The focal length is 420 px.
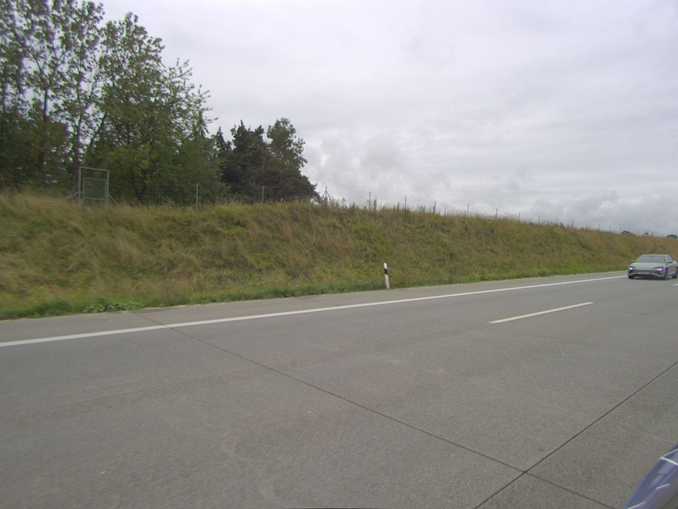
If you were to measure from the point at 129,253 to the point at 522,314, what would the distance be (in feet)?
45.4

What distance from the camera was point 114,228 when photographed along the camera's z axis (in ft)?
55.5

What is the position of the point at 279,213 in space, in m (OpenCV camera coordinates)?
(-3.27, -2.17, 23.01)

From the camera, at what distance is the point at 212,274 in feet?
56.1

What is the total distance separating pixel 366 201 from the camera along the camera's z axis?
28.8 meters

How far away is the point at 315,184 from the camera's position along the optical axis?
46149 millimetres

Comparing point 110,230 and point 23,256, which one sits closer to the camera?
point 23,256

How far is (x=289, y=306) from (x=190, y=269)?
23.0 ft

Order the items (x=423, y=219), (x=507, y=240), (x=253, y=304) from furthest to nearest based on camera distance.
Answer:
(x=507, y=240), (x=423, y=219), (x=253, y=304)

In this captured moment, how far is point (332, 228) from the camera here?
79.9 feet

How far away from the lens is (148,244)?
1730 centimetres

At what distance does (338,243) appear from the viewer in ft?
76.5

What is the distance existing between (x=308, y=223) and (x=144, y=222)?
29.6ft

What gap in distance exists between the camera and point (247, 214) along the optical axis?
21.6 meters

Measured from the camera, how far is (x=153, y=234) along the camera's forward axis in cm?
1777

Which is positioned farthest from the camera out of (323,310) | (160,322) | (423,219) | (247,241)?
(423,219)

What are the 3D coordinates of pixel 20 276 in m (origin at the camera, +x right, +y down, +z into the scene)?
(-9.97, 0.66, 13.09)

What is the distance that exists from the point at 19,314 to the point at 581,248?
49456mm

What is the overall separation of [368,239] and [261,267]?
8299 mm

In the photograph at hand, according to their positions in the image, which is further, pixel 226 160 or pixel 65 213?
pixel 226 160

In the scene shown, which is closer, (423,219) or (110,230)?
(110,230)

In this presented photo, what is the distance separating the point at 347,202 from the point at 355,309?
17.7m

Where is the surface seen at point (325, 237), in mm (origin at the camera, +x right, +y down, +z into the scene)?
(-736, -891, 23406)
